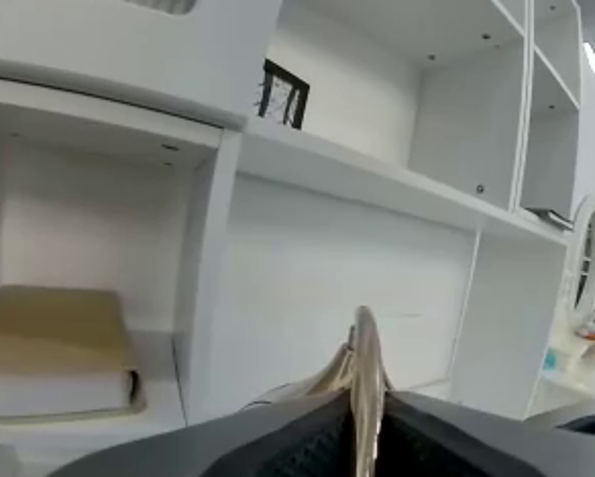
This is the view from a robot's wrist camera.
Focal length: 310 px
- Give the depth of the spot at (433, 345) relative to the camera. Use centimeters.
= 69.3
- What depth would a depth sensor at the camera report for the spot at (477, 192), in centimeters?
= 43.6
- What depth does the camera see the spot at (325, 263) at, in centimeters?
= 53.4
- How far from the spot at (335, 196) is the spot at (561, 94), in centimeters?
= 52.9
